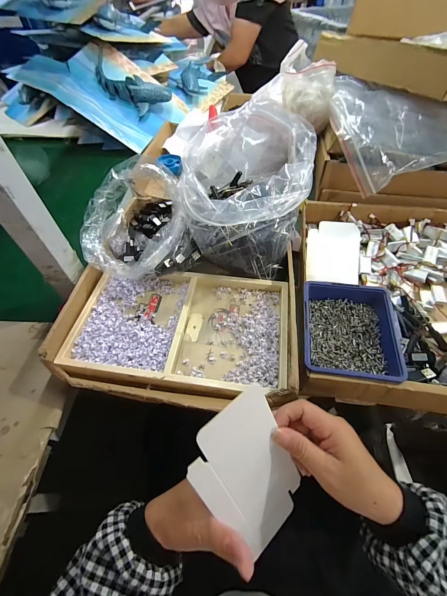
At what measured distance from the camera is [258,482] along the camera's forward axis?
251mm

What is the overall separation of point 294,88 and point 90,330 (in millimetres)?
623

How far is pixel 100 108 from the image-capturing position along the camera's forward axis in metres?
0.792

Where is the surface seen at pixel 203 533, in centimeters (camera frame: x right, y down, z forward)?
(-1.7, 19.6, 22.2)

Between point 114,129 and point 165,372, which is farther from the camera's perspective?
point 114,129

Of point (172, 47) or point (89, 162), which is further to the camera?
point (172, 47)

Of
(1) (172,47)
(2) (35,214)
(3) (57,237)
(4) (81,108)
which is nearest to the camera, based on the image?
(2) (35,214)

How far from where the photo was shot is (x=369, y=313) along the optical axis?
0.397 metres

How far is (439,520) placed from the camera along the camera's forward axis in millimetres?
221

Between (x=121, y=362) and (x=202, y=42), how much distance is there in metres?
1.959

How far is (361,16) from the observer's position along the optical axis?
2.027ft

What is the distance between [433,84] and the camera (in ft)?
1.411

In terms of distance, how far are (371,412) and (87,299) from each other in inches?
37.97

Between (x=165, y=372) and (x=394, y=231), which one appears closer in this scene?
(x=165, y=372)

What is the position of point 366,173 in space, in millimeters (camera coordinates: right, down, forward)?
(259, -226, 483)

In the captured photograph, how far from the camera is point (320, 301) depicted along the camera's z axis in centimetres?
41.3

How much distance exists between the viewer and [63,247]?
0.399m

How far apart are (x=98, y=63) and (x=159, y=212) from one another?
0.626m

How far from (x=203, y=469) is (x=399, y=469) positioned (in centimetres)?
65.3

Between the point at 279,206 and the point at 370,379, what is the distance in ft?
0.835

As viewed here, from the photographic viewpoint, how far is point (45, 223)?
35.9cm

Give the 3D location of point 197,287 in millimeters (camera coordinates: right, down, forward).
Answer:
(-46, -19, 471)

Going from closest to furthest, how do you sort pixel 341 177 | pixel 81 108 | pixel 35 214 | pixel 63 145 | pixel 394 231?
1. pixel 35 214
2. pixel 394 231
3. pixel 341 177
4. pixel 81 108
5. pixel 63 145
